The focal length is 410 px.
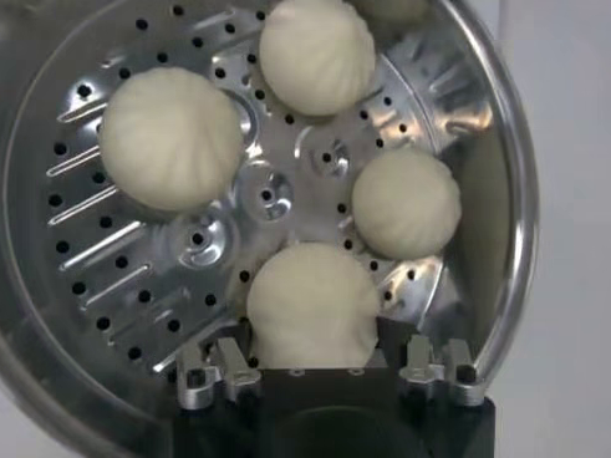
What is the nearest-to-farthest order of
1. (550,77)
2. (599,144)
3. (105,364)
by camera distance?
(105,364), (599,144), (550,77)

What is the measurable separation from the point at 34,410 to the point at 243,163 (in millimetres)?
164

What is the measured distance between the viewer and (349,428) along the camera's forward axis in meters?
0.13

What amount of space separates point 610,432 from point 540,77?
15.43 inches

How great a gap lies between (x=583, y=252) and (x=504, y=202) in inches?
9.27

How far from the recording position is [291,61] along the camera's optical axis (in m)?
0.24

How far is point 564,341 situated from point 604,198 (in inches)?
5.92

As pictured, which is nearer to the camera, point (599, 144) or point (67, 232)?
point (67, 232)

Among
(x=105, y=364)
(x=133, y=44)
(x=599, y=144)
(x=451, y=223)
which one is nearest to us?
(x=105, y=364)

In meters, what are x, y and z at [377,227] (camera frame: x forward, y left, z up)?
(0.263, -0.046, 0.001)

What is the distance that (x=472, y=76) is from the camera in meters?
0.27

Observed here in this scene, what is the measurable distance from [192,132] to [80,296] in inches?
4.03

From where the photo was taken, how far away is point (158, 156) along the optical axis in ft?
0.64

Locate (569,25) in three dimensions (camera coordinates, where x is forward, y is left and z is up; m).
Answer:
(0.485, -0.308, 0.237)

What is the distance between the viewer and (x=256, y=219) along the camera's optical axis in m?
0.25

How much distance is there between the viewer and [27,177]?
204 millimetres

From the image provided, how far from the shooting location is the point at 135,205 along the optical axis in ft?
0.74

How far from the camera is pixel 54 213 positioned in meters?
0.21

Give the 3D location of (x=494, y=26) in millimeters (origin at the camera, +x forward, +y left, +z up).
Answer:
(560, -255, 273)

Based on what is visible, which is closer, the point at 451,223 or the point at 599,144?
the point at 451,223

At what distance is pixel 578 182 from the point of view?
0.44 meters

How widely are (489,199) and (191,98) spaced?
0.19 meters

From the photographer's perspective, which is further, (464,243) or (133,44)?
(464,243)
